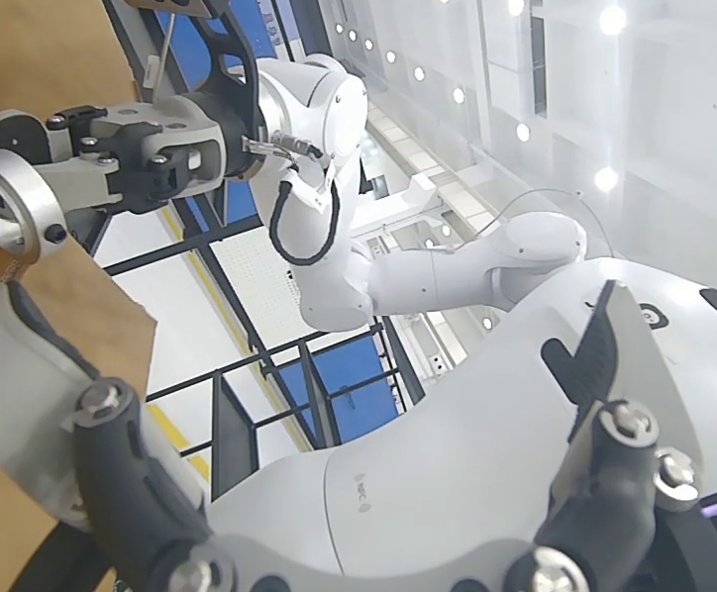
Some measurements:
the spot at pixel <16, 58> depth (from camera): 325 mm
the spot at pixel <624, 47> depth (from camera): 3953 mm
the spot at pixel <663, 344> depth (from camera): 367 mm
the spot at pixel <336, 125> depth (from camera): 362 mm
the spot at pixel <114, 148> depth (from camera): 237 mm
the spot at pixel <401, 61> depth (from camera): 6954 mm
